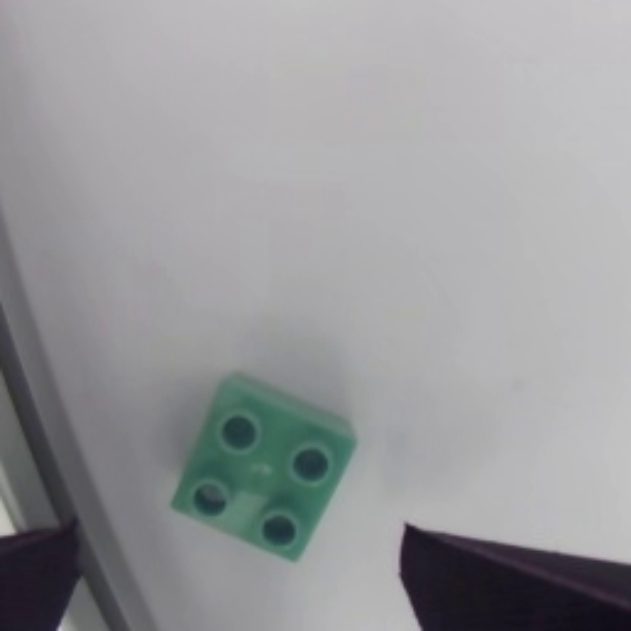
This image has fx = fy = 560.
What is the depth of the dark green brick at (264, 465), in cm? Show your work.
Physical size ≈ 3.2 cm
Opposite edges: (235, 534), (294, 400)
Apparent size = √((294 − 235)² + (534 − 400)²) = 146 px
Distance = focal length × physical size ÷ apparent size = 560 × 3.2 ÷ 146 = 12.3 cm
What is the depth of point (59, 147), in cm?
13.1
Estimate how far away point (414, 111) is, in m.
0.120
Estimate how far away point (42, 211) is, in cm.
13.4
